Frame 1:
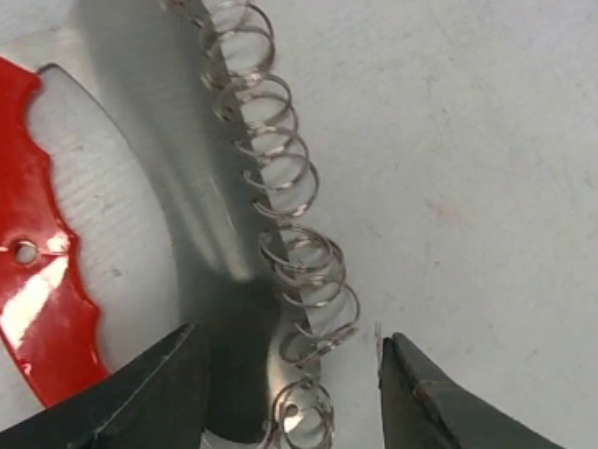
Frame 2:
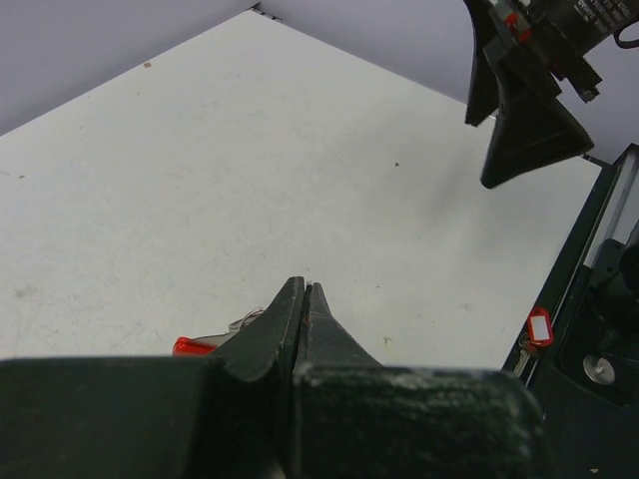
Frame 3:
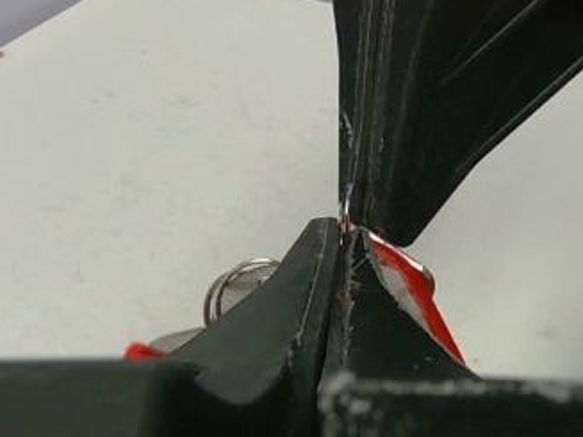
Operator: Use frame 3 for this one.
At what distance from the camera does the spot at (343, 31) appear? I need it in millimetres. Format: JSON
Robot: {"answer_mm": 157}
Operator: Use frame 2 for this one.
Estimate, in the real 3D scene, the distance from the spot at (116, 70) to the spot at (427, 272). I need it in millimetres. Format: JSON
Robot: {"answer_mm": 590}
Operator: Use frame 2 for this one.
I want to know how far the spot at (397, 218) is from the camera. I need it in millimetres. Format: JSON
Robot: {"answer_mm": 490}
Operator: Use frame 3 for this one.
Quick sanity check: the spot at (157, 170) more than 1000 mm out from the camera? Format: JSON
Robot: {"answer": false}
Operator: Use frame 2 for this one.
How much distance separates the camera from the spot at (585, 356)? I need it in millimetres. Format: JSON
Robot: {"answer_mm": 390}
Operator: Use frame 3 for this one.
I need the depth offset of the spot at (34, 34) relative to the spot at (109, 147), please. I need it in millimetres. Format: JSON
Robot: {"answer_mm": 160}
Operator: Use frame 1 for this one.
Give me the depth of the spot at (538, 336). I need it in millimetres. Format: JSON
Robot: {"answer_mm": 237}
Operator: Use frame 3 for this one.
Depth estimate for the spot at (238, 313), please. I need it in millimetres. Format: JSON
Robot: {"answer_mm": 97}
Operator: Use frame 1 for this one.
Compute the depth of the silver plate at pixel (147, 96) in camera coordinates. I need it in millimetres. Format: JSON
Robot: {"answer_mm": 204}
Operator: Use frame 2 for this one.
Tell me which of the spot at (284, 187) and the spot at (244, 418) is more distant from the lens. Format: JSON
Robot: {"answer": "spot at (284, 187)"}
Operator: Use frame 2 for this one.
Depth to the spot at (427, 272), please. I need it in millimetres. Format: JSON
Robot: {"answer_mm": 449}
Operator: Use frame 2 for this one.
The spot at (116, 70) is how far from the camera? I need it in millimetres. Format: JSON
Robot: {"answer_mm": 641}
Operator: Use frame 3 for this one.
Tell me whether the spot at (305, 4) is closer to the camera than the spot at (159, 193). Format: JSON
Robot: {"answer": false}
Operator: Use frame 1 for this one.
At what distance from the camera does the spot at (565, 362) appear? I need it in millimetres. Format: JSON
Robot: {"answer_mm": 239}
